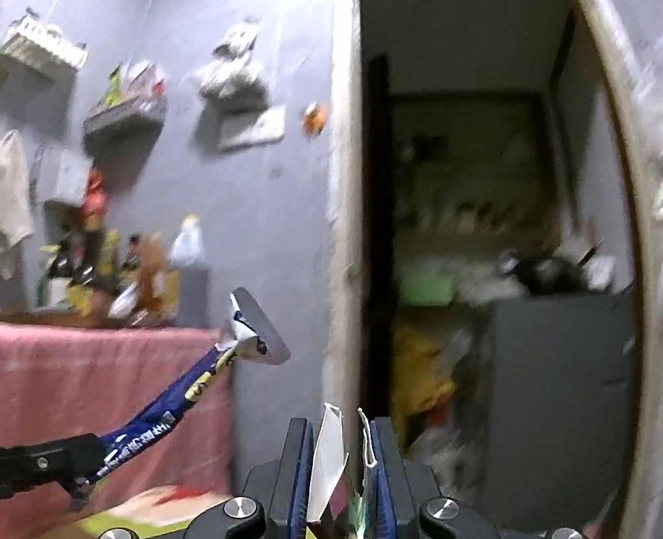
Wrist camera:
Query: Please report the distance between the lens and the cloth-draped worktop seen at <40, 373>. [centimetres] Round it. Say it as you would aloud.
Result: thirty-eight centimetres
Query: Give me the range from the camera to the doorway seen at <472, 213>. [centimetres] Round it. Say it as you would aloud.
Result: two hundred one centimetres
Query: Would pixel <12, 195> be more than 50 centimetres from the camera in this shot? Answer yes or no.
Result: yes
